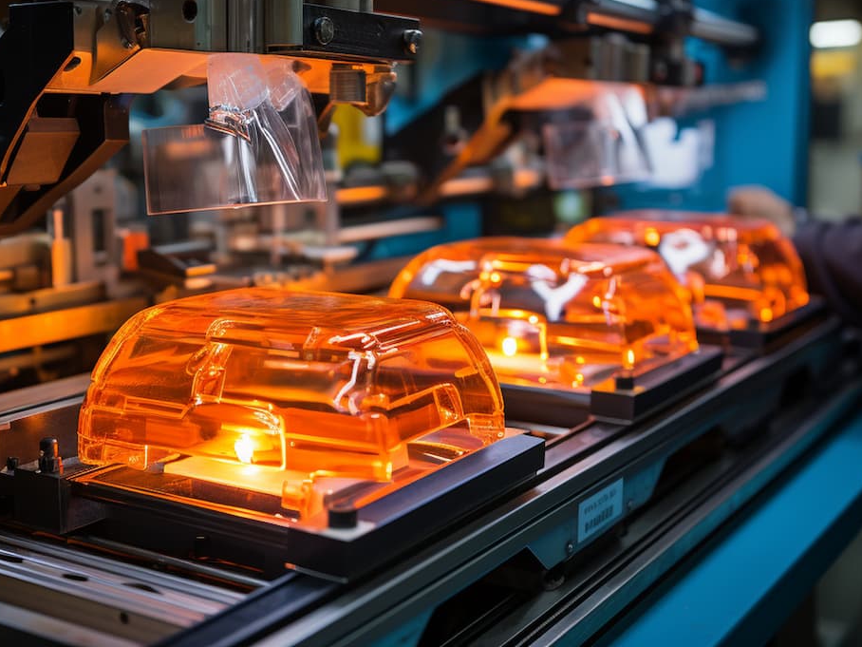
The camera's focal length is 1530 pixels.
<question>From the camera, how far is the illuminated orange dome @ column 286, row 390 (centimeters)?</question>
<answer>116.1</answer>
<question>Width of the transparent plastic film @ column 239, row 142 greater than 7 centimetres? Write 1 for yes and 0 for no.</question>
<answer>1</answer>
